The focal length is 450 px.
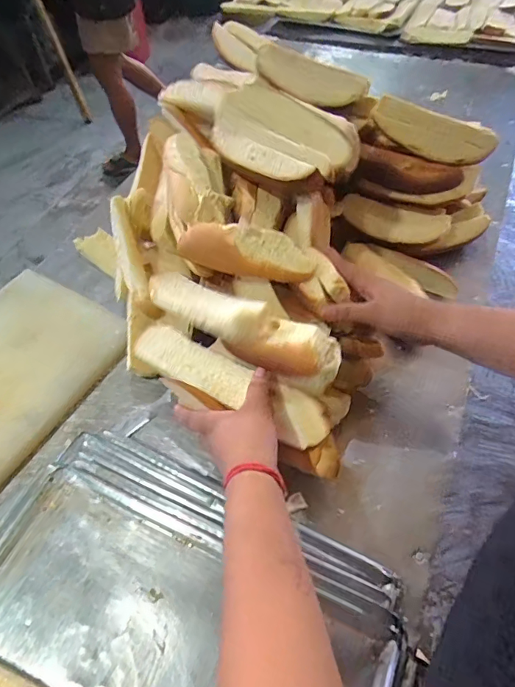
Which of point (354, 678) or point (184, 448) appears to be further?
point (184, 448)

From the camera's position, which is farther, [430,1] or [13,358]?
[430,1]

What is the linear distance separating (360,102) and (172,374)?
1.365 ft

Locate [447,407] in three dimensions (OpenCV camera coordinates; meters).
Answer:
(0.213, 0.071, 0.499)

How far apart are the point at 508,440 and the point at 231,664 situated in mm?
1353

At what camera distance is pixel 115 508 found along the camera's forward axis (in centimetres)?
40.3

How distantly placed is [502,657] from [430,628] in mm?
1099

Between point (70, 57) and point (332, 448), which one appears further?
point (70, 57)

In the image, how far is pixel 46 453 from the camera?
1.601 ft

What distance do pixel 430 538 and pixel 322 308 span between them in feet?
0.787

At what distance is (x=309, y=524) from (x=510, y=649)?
0.266 metres

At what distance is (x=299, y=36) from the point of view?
107.8 centimetres

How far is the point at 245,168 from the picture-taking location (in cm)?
48.5

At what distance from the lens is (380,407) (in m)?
0.504

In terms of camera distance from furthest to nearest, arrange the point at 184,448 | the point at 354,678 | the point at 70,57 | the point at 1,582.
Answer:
1. the point at 70,57
2. the point at 184,448
3. the point at 1,582
4. the point at 354,678

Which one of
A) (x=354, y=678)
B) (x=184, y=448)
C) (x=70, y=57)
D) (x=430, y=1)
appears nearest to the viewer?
(x=354, y=678)

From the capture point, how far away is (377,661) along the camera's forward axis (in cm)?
32.5

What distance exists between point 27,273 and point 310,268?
0.415 m

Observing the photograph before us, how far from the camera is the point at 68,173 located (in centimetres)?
223.4

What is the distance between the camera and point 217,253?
1.501ft

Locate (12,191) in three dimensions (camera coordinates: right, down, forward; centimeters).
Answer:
(-120.6, -74.9, 219.6)

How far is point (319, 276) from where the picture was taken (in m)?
0.443

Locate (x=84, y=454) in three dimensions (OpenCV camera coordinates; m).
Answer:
(-0.176, 0.113, 0.453)
